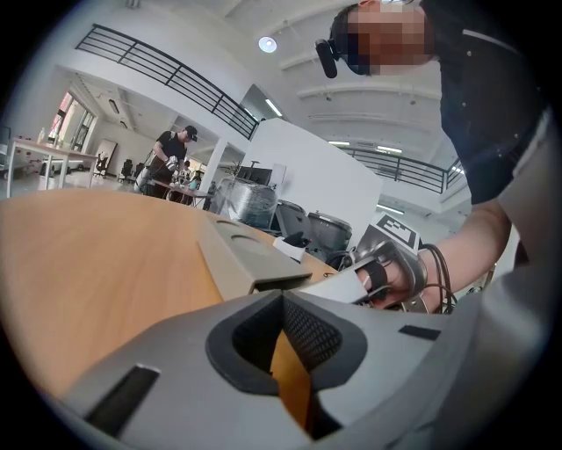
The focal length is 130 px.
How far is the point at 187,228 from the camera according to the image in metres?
0.410

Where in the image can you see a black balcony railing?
(166,76)

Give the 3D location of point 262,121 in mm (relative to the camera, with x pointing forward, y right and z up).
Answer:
(4636, -774, 4093)

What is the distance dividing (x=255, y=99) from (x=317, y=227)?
24.684 feet

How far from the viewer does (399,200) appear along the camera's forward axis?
11.319ft

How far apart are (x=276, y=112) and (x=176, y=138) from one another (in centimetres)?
645.3

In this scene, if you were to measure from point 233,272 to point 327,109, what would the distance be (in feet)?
27.298

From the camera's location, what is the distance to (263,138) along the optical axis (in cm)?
436.1

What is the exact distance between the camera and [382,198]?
4048mm

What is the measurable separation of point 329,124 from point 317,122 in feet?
2.484

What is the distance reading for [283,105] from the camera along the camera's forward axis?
5164mm

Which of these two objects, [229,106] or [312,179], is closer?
[312,179]

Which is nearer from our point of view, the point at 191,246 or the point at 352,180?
the point at 191,246

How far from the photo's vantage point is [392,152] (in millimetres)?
5463

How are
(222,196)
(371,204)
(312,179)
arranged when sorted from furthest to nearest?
(312,179) > (371,204) > (222,196)

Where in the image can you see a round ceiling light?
(267, 45)

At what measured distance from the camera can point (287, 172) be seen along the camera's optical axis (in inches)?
140.04

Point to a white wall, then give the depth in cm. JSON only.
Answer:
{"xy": [306, 167], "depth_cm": 324.3}

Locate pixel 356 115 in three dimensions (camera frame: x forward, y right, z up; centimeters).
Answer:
(494.3, 369.7, 522.4)

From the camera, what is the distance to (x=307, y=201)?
3110mm
